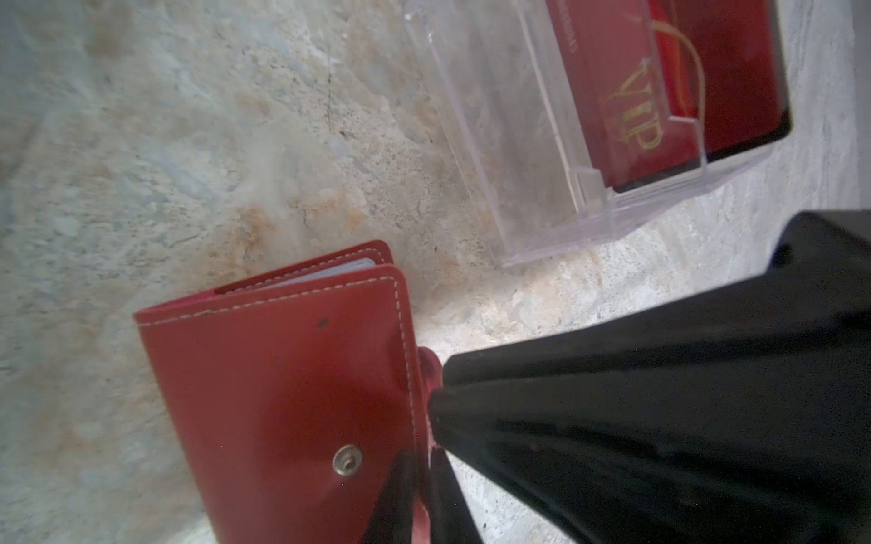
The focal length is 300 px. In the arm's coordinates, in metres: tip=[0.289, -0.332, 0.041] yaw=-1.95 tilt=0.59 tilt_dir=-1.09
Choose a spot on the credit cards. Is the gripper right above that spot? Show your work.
Credit cards: at (626, 108)
Where the gripper would land: (419, 462)
Error right in the image ≈ 0.081 m
Error up in the image ≈ 0.112 m
Image right, in the arm's axes = (cos(yaw), sin(yaw)) = (cos(-1.95), sin(-1.95)) = (-0.370, -0.929)
Image up, in the arm's axes = (-sin(yaw), cos(yaw)) = (0.929, -0.370)
Move = error right × image right + error up × image up = 0.081 × (-0.370, -0.929) + 0.112 × (0.929, -0.370) = (0.074, -0.117) m
Goal = tip + move = (0.289, -0.332) + (0.074, -0.117) = (0.363, -0.449) m
Length of the move = √(0.074² + (-0.117)²) = 0.138 m
Lined up (within 0.02 m)? 0.138 ≥ 0.02, so no
